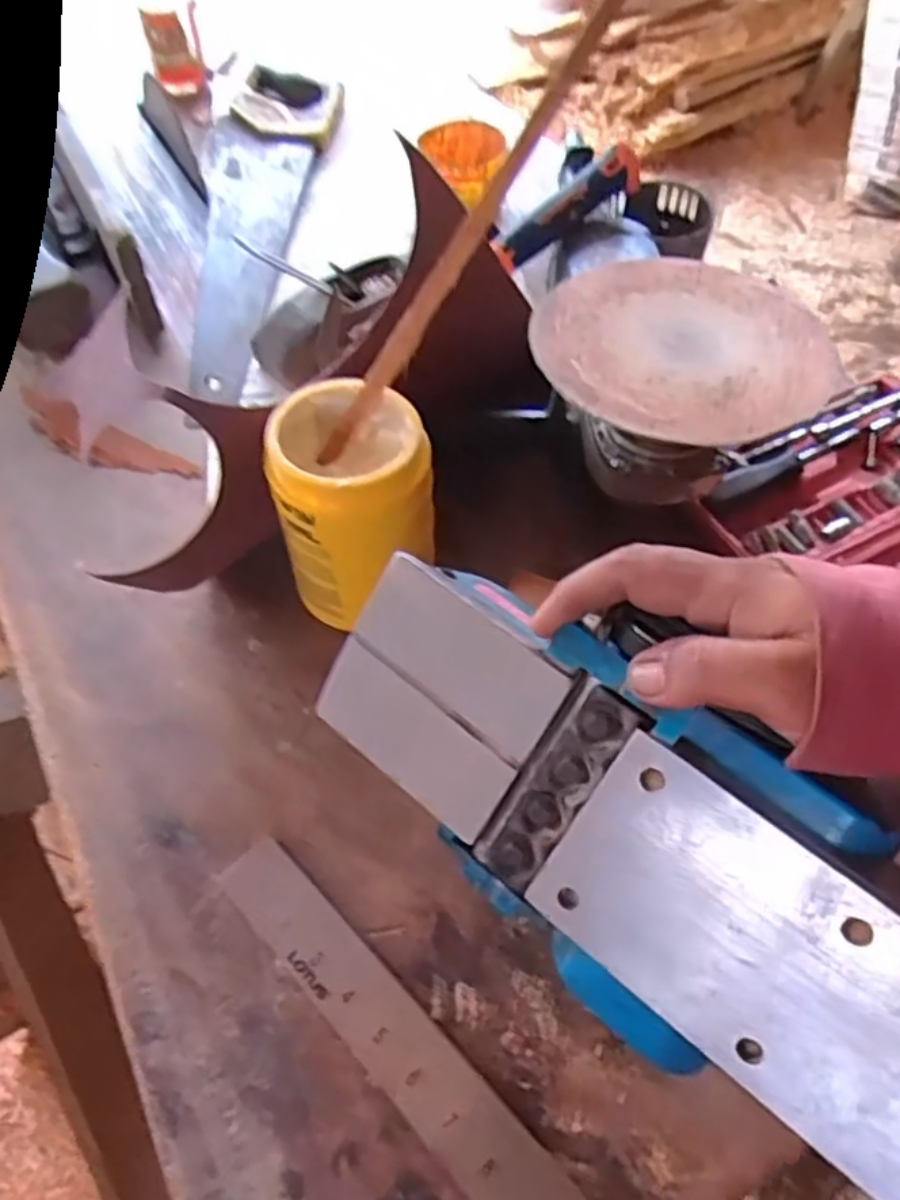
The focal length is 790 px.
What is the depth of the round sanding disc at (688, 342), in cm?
47.4
